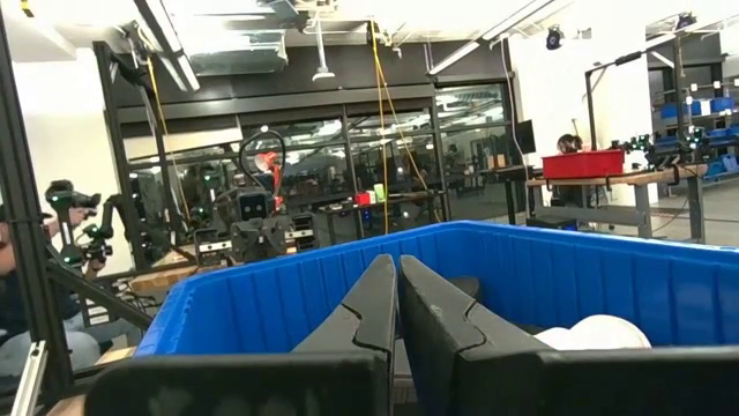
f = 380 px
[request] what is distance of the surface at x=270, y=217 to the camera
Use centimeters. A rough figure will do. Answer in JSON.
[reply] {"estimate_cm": 61}
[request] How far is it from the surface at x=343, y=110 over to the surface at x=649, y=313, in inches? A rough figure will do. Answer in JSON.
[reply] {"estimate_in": 210}
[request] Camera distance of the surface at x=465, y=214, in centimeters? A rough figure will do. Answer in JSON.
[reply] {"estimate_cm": 568}
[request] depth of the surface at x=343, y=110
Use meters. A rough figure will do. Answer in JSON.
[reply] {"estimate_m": 5.45}
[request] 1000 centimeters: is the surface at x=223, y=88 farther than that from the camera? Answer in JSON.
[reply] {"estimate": false}
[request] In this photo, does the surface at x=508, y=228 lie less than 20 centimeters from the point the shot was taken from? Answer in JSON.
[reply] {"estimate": false}
